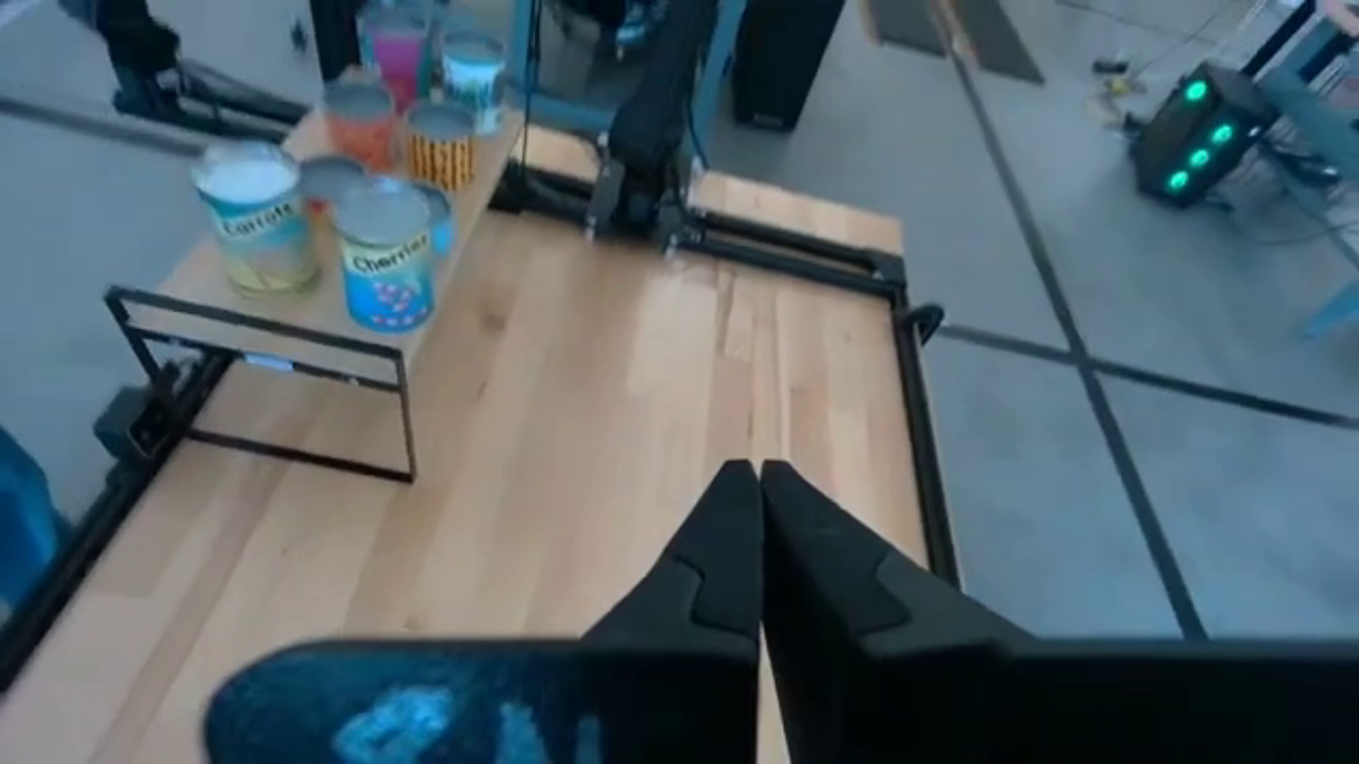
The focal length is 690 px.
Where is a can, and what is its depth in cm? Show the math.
Pixel: (247, 172)
Endpoints: (240, 145), (269, 291)
Apparent size = √((269 − 240)² + (291 − 145)²) = 149 px
True size ≈ 10.7 cm
Depth = focal length × true size ÷ apparent size = 690 × 10.7 ÷ 149 = 49.6 cm
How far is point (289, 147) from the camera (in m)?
0.653
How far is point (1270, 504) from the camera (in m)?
2.165
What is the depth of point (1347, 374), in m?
2.719
